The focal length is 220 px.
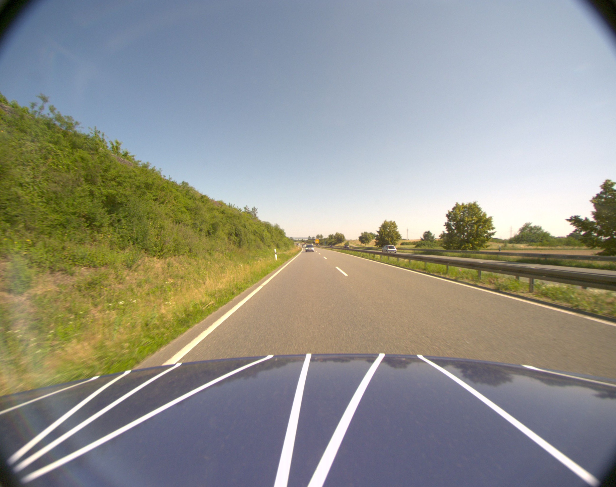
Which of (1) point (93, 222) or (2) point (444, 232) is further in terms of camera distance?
(2) point (444, 232)

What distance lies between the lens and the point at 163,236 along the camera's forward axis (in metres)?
10.6

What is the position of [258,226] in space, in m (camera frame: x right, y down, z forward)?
(-7.70, -2.89, 32.99)

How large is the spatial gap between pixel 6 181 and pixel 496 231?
3842 cm

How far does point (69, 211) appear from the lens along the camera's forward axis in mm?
6855

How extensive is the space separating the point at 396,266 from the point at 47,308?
14.8 m

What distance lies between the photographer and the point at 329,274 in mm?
11608

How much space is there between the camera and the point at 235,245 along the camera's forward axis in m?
19.9

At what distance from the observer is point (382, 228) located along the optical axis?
2276 inches

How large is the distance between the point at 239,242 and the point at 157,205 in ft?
29.8

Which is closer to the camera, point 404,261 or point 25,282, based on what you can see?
point 25,282

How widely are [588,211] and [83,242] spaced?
31.9 m

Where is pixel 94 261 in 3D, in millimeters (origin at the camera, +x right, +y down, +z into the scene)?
(-6678, 476, 6722)

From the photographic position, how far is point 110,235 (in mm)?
8148

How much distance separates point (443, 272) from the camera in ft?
35.6

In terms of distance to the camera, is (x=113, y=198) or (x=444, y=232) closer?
(x=113, y=198)

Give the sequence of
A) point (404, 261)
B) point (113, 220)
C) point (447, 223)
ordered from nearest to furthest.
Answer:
1. point (113, 220)
2. point (404, 261)
3. point (447, 223)

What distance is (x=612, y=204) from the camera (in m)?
15.0

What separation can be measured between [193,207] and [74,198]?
8438mm

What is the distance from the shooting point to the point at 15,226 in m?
5.58

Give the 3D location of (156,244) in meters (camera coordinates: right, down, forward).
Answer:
(-6.96, -0.08, 9.88)

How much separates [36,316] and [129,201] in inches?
238

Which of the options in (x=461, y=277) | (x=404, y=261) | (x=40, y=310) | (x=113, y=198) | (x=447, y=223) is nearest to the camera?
(x=40, y=310)
